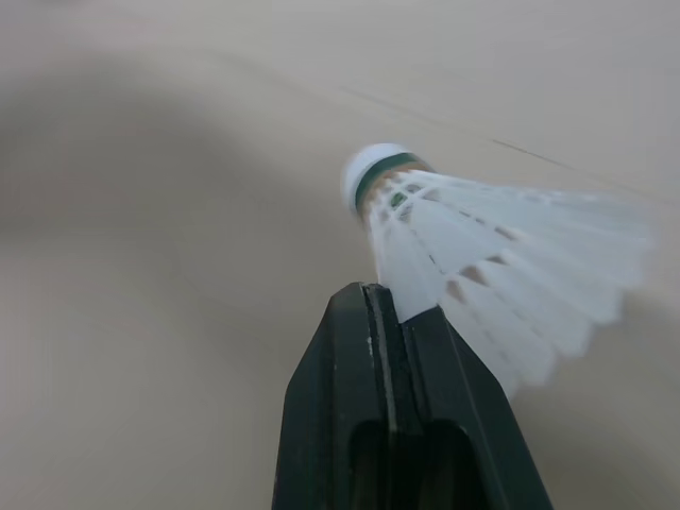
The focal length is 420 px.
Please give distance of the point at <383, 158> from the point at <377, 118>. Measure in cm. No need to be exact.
Around 9 cm, point to point.

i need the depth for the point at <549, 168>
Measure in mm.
The point at <549, 168> sits about 152 mm away.

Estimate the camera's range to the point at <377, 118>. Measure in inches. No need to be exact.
Roughly 8 in.

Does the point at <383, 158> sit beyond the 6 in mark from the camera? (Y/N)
N

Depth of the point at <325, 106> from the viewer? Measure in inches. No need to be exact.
It's about 8 in away.

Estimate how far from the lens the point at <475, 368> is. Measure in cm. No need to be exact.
Roughly 6 cm from the viewpoint.

